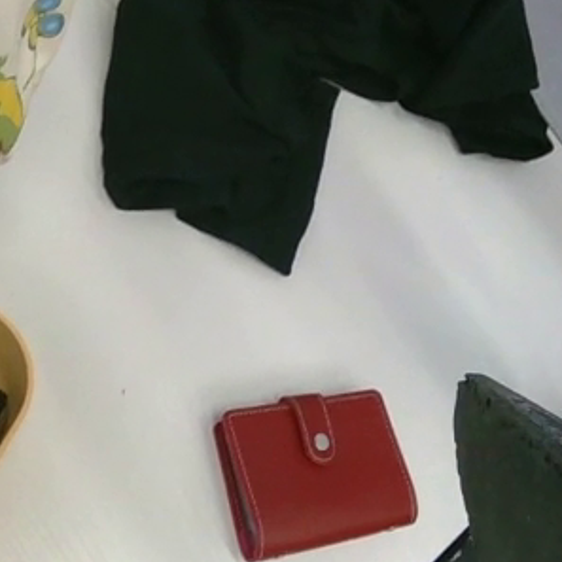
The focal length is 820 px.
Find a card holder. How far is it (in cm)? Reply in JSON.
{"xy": [309, 453], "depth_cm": 42.7}
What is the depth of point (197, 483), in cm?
41.7
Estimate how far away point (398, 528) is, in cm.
46.0
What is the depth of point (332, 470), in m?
0.433
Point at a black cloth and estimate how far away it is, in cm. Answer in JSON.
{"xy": [386, 25], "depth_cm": 57.0}
